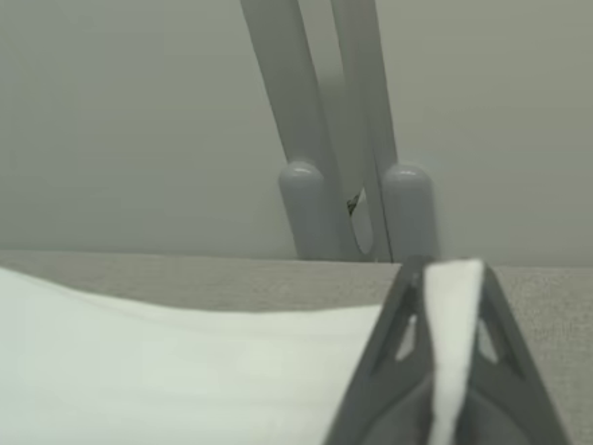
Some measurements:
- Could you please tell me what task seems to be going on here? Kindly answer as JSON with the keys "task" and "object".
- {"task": "gripping and handling fabric, possibly to fold or spread it", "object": "white cloth"}
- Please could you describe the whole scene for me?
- A dark gripper at the bottom of the view is holding part of a white cloth, which also spreads across the lower left over a flat grey surface. Behind it are two slanted grey posts with rounded pieces at their lower ends. The background is a plain pale grey.
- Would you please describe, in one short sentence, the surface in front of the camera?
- It is a flat, plain grey surface.
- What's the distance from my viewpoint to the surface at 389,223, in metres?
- Approx. 0.545m
